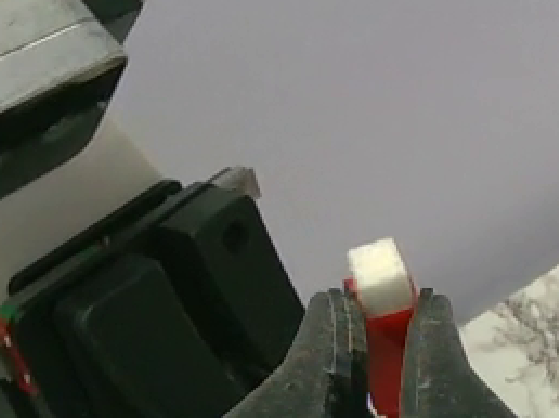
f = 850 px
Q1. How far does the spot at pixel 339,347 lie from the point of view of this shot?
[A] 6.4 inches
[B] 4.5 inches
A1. [B]

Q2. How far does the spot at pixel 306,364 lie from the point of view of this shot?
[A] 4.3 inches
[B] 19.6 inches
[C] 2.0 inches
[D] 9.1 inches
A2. [A]

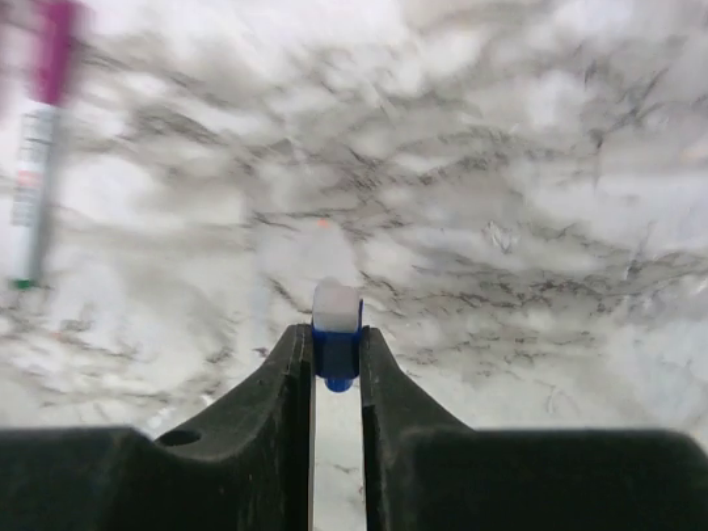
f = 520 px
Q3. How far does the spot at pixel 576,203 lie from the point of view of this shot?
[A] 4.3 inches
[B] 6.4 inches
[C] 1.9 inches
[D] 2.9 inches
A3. [B]

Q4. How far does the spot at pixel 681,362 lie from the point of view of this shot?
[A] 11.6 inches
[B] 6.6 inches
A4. [B]

